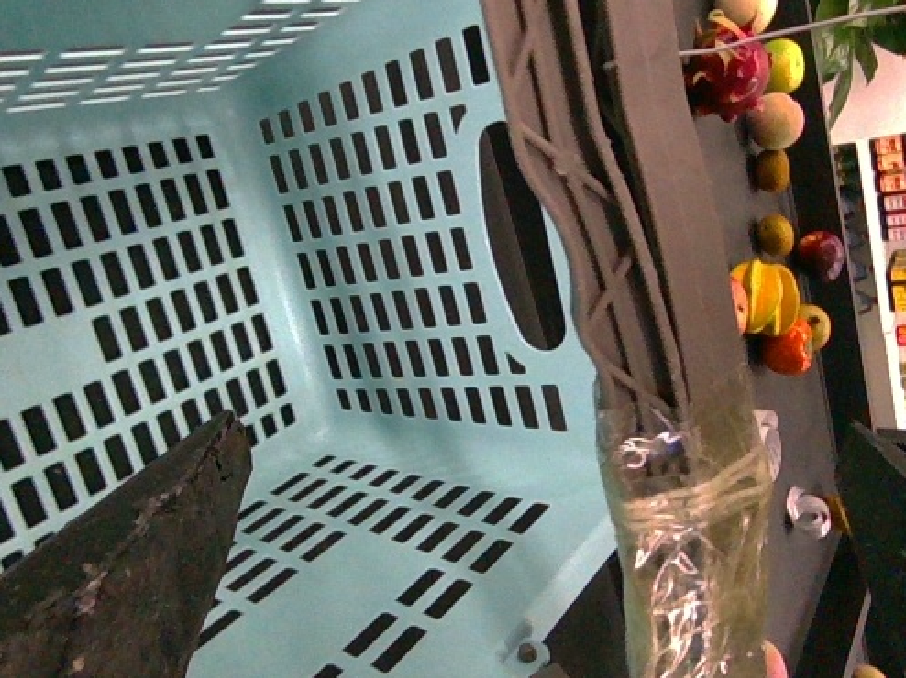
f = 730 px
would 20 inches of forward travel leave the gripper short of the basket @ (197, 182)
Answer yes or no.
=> No.
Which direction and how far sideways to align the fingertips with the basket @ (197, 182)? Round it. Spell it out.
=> Left: six inches.
